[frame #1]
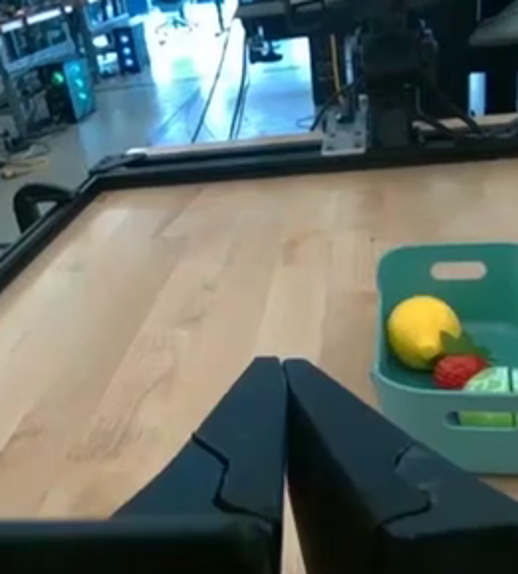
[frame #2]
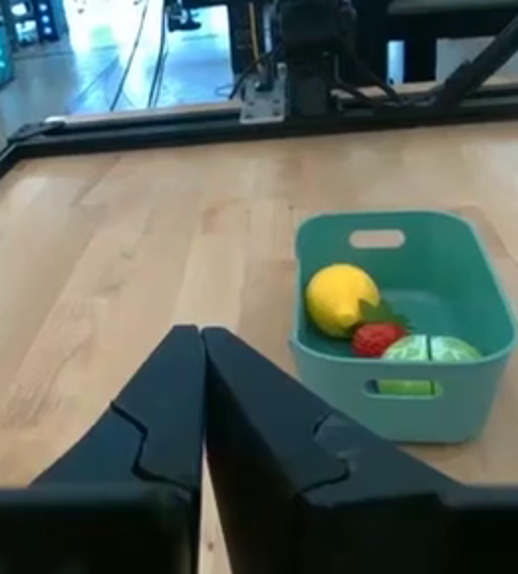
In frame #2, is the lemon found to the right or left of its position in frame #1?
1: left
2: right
1: left

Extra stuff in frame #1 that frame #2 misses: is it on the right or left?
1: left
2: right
1: left

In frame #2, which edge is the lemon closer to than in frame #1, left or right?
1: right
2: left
2: left

